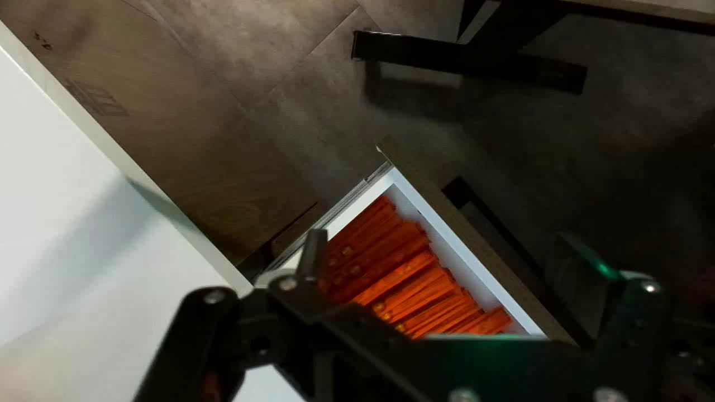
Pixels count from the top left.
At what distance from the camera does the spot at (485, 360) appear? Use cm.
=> ~8.8 cm
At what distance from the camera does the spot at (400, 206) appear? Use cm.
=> ~54.0 cm
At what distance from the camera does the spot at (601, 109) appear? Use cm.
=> ~124.1 cm
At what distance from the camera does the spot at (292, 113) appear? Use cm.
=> ~127.6 cm
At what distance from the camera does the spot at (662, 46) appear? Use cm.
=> ~121.4 cm
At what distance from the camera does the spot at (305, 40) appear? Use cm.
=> ~124.4 cm
